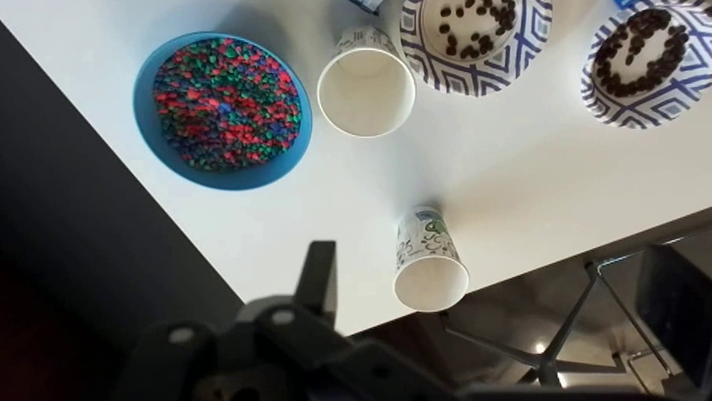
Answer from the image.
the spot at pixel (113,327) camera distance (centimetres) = 123.5
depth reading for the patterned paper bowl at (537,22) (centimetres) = 55.3
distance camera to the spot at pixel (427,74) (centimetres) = 57.7
